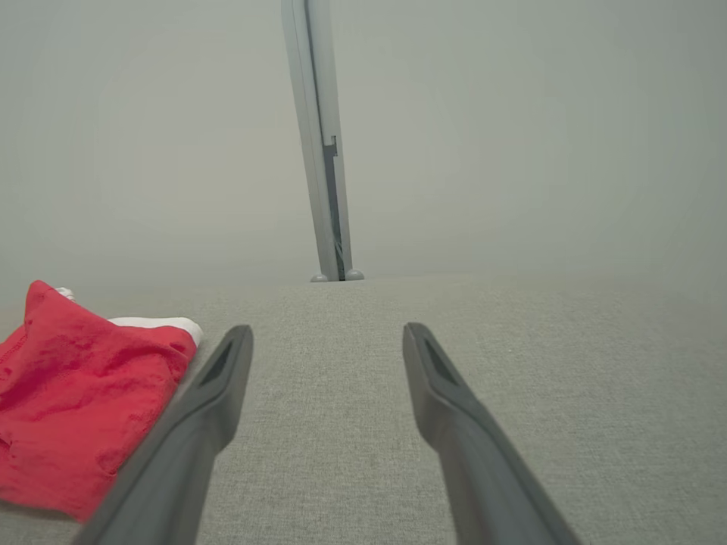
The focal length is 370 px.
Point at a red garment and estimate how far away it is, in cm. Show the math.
Position in the image: (62, 398)
Endpoints: (12, 502), (92, 313)
Span in pixels = √((92 − 12)² + (502 − 313)²) = 205 px
True span ≈ 13.1 cm
Depth = focal length × true span ÷ span in pixels = 370 × 13.1 ÷ 205 = 23.6 cm
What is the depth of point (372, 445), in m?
0.242
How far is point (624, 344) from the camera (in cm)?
30.4
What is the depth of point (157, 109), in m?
0.655
